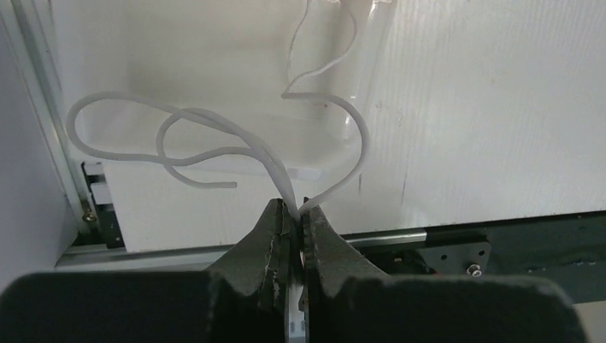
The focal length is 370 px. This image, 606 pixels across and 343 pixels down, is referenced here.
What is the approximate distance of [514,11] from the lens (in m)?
0.262

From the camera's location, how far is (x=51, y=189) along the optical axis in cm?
32.3

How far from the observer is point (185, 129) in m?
0.266

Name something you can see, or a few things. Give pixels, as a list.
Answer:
- white cable (365, 142)
- clear bin (217, 47)

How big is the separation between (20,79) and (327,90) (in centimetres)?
23.6

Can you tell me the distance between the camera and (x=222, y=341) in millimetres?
36

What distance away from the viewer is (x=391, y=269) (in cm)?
34.8

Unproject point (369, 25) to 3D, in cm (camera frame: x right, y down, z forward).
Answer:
(4.6, -10.2, 25.5)

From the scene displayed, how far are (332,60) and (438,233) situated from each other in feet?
0.652

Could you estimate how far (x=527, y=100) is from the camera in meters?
0.297

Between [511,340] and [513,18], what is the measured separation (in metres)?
0.297

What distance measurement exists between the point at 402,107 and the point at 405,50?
43 millimetres

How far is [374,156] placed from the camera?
30.7 cm

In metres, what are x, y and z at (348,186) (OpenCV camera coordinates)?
(0.038, 0.012, 0.317)

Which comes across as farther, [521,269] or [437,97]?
[521,269]

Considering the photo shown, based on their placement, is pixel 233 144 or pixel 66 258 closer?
pixel 233 144

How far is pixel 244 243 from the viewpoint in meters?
0.097
